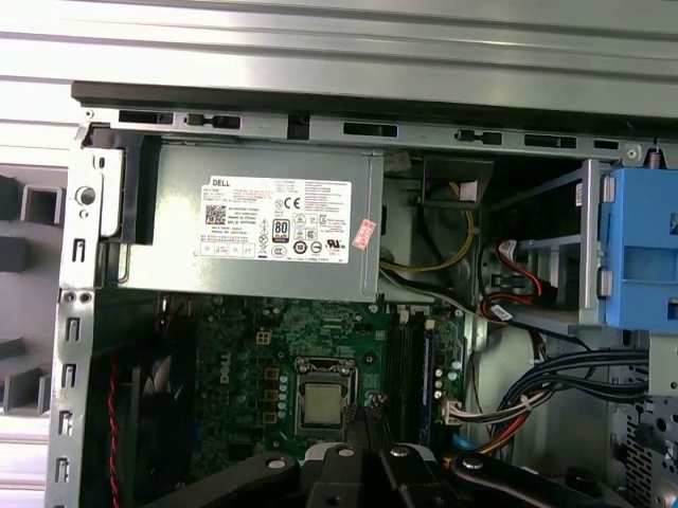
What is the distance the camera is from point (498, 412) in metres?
0.307

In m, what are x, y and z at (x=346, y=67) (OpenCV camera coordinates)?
(0.007, -0.174, 0.379)

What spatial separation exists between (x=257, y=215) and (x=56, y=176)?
0.258 m

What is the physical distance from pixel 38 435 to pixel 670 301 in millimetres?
476

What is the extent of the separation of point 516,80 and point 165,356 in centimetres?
37.3

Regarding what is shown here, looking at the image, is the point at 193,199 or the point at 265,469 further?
the point at 193,199

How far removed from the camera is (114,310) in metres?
0.223

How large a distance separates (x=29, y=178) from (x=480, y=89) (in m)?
0.411

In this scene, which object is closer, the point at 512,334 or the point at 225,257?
the point at 225,257

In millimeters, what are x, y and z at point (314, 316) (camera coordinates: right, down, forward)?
(-21, 49, 356)

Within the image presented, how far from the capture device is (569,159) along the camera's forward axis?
0.215m

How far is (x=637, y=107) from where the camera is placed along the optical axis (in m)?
0.384

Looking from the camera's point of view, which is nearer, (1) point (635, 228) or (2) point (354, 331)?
(1) point (635, 228)

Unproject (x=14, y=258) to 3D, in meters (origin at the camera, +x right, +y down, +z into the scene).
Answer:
(-0.275, 0.000, 0.350)

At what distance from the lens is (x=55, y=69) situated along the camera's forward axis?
374 millimetres

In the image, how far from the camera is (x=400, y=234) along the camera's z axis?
0.369 m

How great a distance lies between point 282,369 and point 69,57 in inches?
13.34

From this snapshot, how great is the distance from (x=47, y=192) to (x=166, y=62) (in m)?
0.153

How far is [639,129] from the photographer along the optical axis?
0.209 m

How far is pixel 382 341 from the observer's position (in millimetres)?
356

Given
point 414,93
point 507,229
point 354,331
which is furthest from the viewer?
point 414,93

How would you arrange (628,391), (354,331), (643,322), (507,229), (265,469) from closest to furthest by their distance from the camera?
(265,469)
(643,322)
(628,391)
(507,229)
(354,331)

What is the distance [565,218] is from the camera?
246 mm
